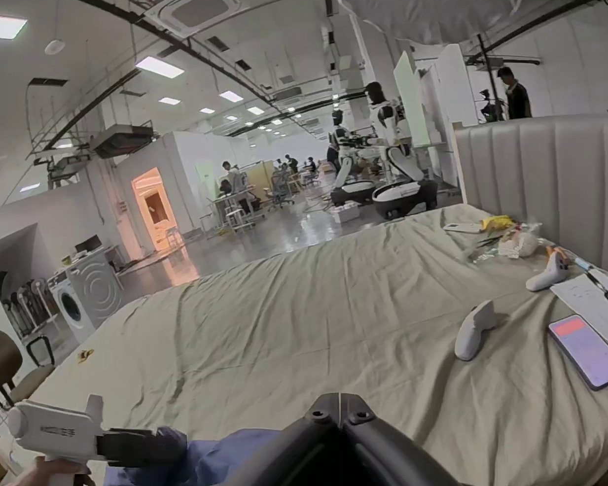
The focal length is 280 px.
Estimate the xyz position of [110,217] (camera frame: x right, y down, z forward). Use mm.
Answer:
(-5460, -871, 6747)

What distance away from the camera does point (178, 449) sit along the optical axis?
1.007 feet

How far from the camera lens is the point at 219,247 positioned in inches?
198.04

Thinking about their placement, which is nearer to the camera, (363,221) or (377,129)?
(377,129)

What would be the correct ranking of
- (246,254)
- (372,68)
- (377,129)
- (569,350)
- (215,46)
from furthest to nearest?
(215,46)
(372,68)
(246,254)
(377,129)
(569,350)

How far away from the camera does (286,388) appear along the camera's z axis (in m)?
0.453

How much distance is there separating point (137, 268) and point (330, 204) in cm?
490.9

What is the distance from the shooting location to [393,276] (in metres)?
0.722

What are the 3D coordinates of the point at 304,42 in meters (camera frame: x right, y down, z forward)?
(-0.181, -5.699, 6.699)

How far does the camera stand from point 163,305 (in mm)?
1146

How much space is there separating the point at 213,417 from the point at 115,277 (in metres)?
3.002

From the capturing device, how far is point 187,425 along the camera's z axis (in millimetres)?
419

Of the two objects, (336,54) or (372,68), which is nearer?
(372,68)

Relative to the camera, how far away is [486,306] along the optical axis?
40.4 cm

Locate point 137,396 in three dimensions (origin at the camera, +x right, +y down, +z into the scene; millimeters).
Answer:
(-423, 356, 544)

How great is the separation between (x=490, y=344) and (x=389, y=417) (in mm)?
214

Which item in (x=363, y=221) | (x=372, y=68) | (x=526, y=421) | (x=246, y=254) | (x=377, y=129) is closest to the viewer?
(x=526, y=421)

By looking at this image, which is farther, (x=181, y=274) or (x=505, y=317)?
(x=181, y=274)

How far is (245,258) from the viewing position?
12.229 ft

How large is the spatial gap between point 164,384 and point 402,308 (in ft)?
1.923

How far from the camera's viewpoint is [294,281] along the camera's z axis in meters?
0.917

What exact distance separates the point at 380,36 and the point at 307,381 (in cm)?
677.8

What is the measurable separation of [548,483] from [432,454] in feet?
0.505
